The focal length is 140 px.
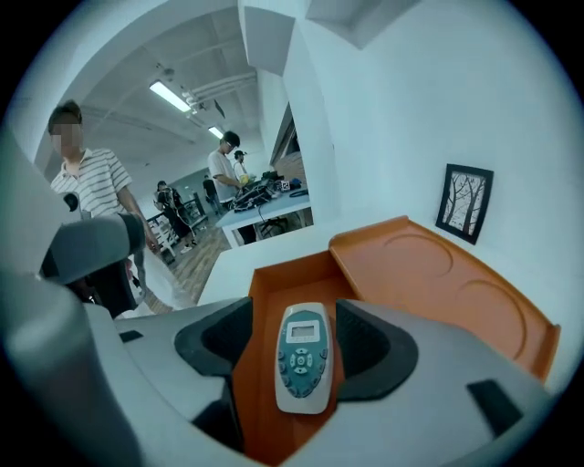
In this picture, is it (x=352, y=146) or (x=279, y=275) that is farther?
(x=352, y=146)

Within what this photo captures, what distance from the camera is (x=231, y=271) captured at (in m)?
0.31

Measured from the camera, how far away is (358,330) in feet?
0.20

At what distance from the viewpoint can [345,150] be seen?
1.174 feet

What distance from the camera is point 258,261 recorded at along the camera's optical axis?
32.6cm

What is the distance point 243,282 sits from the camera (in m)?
0.27

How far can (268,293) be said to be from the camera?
0.711 feet

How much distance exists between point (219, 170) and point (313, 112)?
1411 millimetres

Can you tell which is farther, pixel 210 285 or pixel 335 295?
pixel 210 285

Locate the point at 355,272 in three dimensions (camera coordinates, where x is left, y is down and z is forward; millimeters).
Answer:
(-64, 42, 133)

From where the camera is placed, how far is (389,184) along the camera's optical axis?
352 mm

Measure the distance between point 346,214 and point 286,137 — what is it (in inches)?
74.21

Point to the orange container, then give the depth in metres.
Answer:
(273, 279), 0.208 metres

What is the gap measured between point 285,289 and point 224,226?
752mm

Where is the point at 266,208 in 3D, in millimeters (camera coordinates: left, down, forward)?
(180, -159, 915)

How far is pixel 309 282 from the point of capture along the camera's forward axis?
0.714 feet

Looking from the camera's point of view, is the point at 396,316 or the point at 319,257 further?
the point at 319,257

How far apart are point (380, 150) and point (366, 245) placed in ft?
1.16
